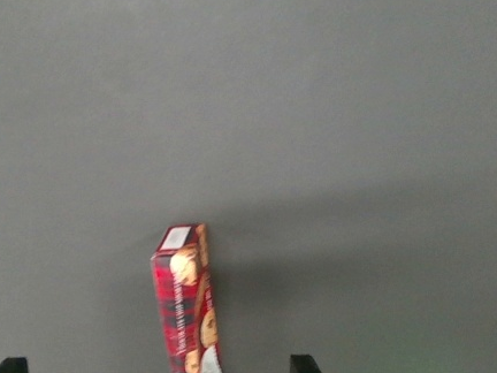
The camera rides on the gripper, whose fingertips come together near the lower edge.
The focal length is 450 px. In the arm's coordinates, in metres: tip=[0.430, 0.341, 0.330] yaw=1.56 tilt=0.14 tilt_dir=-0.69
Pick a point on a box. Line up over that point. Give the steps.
Box: pixel (181, 271)
Going straight down, the gripper lands at: (202, 179)
Error right in the picture ≈ -0.016 m
Error up in the picture ≈ -0.073 m
Picture right, in the arm's axes = (cos(yaw), sin(yaw)) = (cos(1.56), sin(1.56)) = (0.011, 1.000)
Picture up, in the arm's axes = (-sin(yaw), cos(yaw)) = (-1.000, 0.011)
Move = error right × picture right + error up × picture up = -0.016 × (0.011, 1.000) + (-0.073) × (-1.000, 0.011) = (0.073, -0.017) m
Goal = tip + move = (0.430, 0.341) + (0.073, -0.017) = (0.503, 0.324) m
Distance to move = √(0.073² + (-0.017)²) = 0.075 m
Lined up before the move (within 0.02 m)? 0.075 ≥ 0.02, so no
